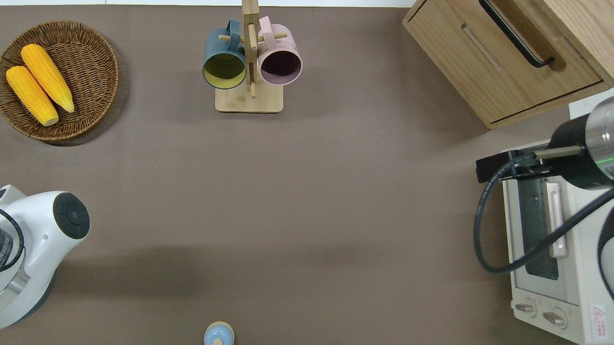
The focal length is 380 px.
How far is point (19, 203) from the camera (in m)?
0.518
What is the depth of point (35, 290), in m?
0.471
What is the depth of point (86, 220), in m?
0.539
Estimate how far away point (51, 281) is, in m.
0.504
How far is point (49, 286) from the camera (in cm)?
49.8
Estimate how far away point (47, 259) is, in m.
0.484
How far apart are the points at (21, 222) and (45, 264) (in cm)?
6.7
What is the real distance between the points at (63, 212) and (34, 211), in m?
0.035
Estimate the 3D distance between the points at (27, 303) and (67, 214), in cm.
11.3
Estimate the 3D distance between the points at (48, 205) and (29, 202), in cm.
3.7
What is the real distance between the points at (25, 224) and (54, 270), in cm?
7.0
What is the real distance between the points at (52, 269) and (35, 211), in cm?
7.9
